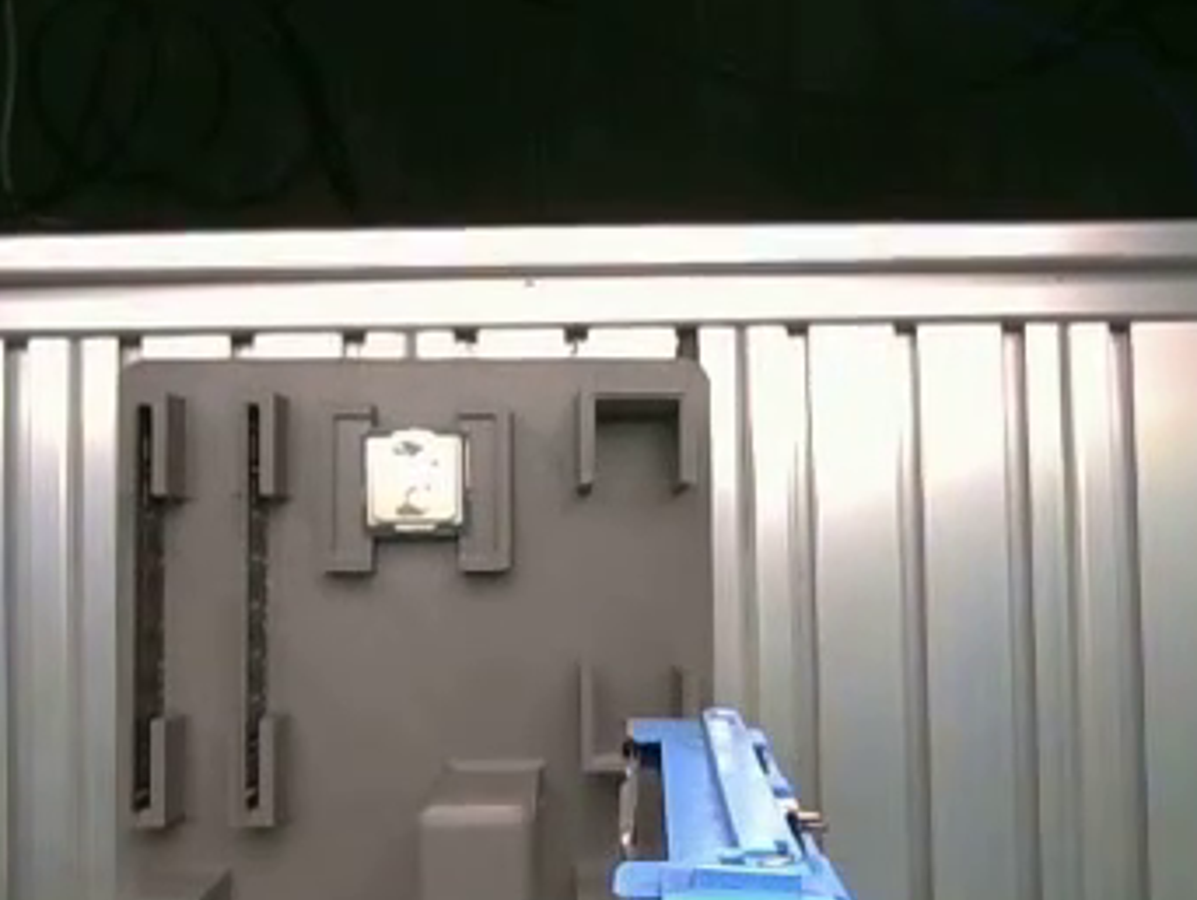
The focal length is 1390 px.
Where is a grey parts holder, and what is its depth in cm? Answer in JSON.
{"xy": [411, 583], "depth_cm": 48.2}
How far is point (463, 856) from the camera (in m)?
0.346
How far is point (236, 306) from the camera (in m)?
0.496
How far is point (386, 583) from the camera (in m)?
0.482
